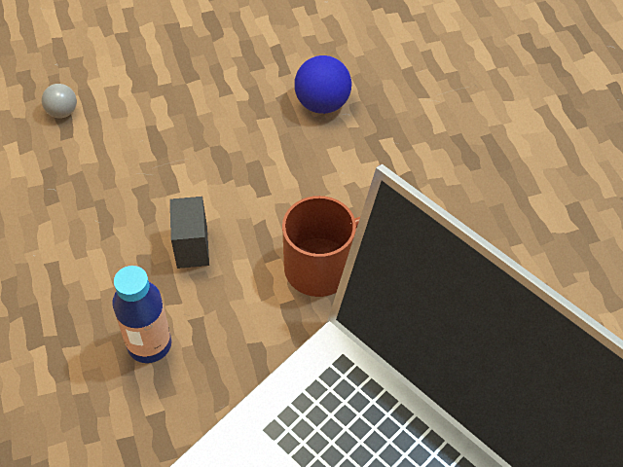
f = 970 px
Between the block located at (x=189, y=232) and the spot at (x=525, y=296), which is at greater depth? the block located at (x=189, y=232)
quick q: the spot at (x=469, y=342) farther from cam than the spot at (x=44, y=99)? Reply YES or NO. NO
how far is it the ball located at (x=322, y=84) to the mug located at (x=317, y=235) 17.9 cm
